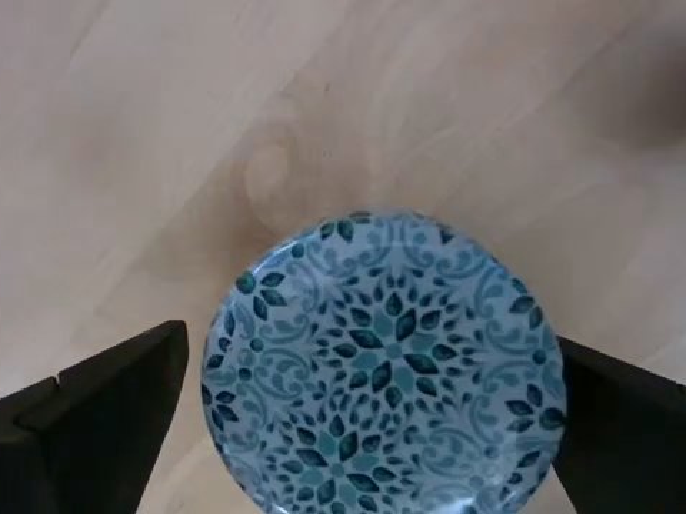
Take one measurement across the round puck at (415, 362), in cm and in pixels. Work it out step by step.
Actual span ~ 6.3 cm
Edge pixels: (202, 362), (563, 362)
Apparent span = 563 - 202 = 361 px
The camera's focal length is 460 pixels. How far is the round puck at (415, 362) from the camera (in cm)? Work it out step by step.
Distance from the camera = focal length * actual span / apparent span = 460 * 6.3 / 361 = 8.0 cm
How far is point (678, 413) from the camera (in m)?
0.06
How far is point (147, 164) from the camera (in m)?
0.12
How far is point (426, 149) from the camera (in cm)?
10.4
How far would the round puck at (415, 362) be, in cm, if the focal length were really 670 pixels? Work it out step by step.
Distance from the camera = focal length * actual span / apparent span = 670 * 6.3 / 361 = 11.7 cm
